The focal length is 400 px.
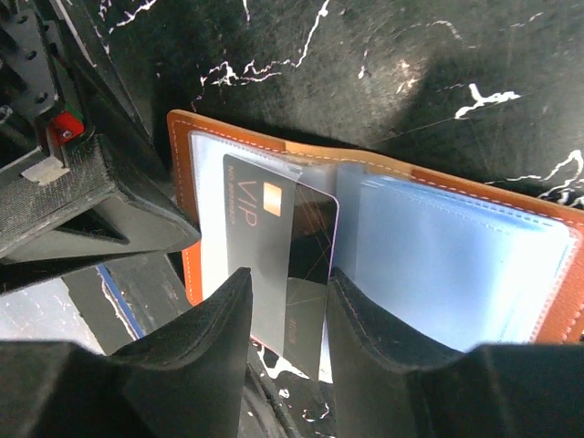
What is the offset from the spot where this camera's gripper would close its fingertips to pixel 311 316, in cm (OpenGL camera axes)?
(1.0, -1.9, -1.1)

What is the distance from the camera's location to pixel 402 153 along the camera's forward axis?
4.97 inches

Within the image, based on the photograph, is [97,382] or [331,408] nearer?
[97,382]

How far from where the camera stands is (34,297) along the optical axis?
317mm

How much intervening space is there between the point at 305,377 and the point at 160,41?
0.539ft

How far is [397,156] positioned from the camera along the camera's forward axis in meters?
0.127

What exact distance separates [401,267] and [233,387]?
0.227 ft

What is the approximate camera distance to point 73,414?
35mm

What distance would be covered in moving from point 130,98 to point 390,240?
12.7 centimetres

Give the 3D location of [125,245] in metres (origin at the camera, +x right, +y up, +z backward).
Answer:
(-0.064, -0.010, -0.152)

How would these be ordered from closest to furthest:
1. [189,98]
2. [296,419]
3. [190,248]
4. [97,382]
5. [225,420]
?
[97,382]
[225,420]
[189,98]
[190,248]
[296,419]

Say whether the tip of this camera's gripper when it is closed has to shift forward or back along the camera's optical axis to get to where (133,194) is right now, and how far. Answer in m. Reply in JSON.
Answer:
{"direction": "back", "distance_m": 0.032}

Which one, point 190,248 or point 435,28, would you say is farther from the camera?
point 190,248

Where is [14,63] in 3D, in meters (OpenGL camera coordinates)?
(-0.077, 0.043, -0.109)

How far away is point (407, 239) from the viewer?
132mm

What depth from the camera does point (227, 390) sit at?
9.2 cm

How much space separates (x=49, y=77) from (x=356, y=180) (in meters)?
0.093

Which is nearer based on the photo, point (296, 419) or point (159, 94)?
point (159, 94)

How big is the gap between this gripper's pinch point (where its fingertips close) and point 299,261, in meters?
0.007

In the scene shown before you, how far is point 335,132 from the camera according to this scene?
5.28 inches

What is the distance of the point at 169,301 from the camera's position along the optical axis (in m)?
0.231

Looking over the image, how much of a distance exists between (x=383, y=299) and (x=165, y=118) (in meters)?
0.116

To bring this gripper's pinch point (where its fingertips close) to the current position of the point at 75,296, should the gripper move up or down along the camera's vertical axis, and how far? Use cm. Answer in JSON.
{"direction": "down", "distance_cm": 3.4}

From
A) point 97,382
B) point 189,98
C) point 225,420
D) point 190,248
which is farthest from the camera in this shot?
point 190,248

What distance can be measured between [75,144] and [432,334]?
13.2 centimetres

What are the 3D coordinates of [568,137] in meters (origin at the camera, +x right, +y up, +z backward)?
(0.073, 0.021, -0.103)

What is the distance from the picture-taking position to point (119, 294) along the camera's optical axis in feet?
0.824
